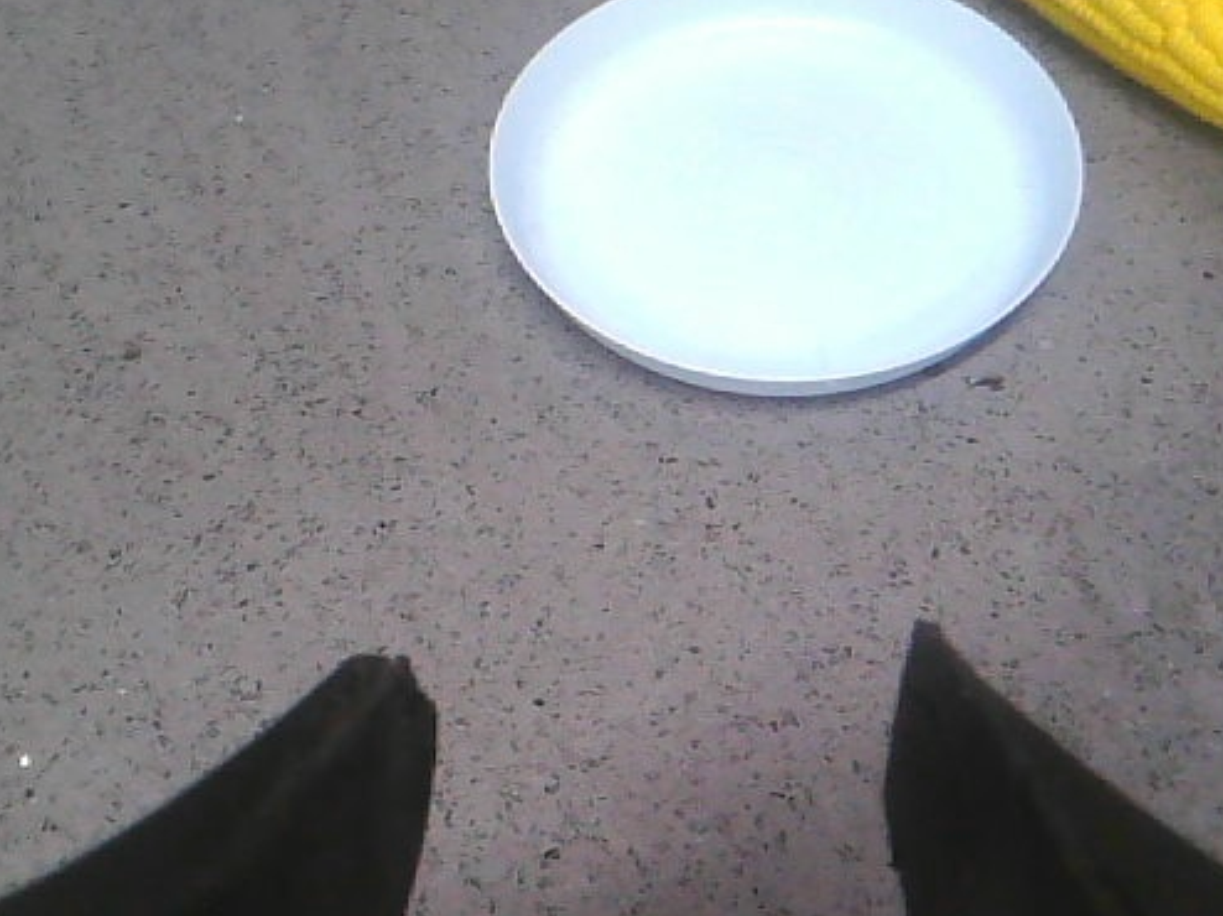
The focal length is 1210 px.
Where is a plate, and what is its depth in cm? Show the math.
Pixel: (788, 177)
Edges: (491, 179), (1080, 179)
Apparent size = 1080 - 491 = 589 px
Real size ≈ 18.1 cm
Depth = focal length · real size / apparent size = 1210 · 18.1 / 589 = 37.2 cm
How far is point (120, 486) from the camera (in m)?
0.344
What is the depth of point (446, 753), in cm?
29.7
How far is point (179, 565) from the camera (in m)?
0.330
